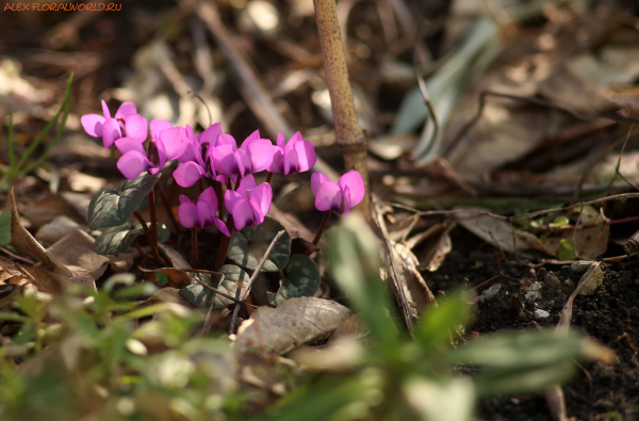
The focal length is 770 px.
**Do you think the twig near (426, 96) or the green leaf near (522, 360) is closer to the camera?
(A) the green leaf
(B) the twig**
(A)

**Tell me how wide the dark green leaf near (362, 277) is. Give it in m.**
0.014 m

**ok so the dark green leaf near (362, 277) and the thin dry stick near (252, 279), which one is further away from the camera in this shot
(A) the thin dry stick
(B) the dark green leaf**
(A)

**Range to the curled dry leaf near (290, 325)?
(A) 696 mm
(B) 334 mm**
(B)

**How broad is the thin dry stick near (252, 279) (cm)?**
0.2 cm

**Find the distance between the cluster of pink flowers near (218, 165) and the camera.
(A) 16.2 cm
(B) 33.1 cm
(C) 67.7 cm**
(B)

